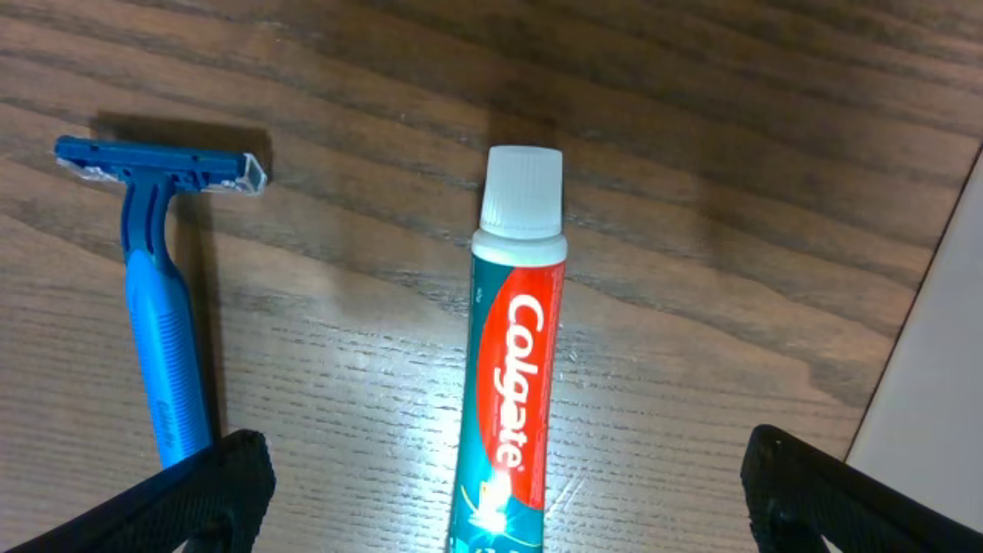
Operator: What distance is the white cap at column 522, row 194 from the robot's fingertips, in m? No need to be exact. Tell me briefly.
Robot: I'd put it at 0.05 meters.
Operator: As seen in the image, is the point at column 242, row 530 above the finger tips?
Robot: No.
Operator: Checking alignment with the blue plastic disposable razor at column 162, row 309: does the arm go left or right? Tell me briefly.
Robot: Easy: left.
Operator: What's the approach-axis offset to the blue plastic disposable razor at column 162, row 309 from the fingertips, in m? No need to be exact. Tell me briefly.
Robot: Estimated 0.03 meters.
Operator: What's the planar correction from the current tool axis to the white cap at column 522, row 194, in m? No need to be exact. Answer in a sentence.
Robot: It's 0.01 meters right and 0.04 meters up in the gripper's frame.
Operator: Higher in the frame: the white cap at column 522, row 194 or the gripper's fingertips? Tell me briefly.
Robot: The white cap at column 522, row 194 is higher in the frame.
